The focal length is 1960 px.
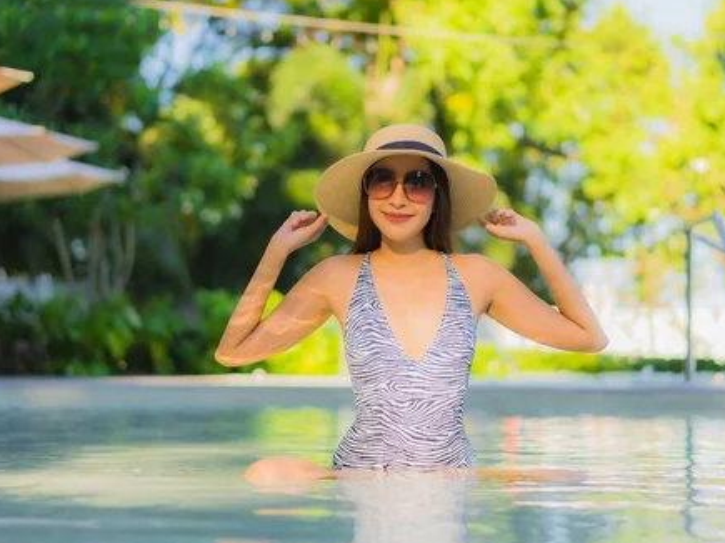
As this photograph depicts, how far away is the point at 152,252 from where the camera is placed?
90.4 ft

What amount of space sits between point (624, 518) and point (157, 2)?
23.2 meters

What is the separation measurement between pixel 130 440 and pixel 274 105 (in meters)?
21.0

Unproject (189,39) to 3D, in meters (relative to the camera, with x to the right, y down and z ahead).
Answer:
(-2.99, -4.01, 33.79)

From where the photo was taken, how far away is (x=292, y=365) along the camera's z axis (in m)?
22.6

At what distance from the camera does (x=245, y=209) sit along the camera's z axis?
31304 millimetres

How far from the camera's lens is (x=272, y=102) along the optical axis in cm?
3108

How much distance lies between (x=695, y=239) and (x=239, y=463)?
9.26 metres

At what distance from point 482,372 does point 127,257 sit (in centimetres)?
555

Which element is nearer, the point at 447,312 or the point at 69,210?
the point at 447,312

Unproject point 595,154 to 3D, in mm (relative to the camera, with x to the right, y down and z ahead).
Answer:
(3601, -1813, 30218)

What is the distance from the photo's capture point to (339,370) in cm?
2243

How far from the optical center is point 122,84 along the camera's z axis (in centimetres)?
2348

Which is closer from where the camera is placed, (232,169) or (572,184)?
(232,169)

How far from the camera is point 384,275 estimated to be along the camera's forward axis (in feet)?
20.6

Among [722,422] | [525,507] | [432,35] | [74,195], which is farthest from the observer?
[432,35]

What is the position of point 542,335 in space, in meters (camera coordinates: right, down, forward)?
(0.57, 0.20, 6.17)

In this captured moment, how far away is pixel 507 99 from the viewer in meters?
30.9

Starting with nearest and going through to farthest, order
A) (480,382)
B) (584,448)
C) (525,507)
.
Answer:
1. (525,507)
2. (584,448)
3. (480,382)

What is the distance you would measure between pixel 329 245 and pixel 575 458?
74.4ft

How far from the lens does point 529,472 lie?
6.92 meters

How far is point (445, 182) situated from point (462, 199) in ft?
0.35

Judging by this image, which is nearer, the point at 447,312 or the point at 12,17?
the point at 447,312
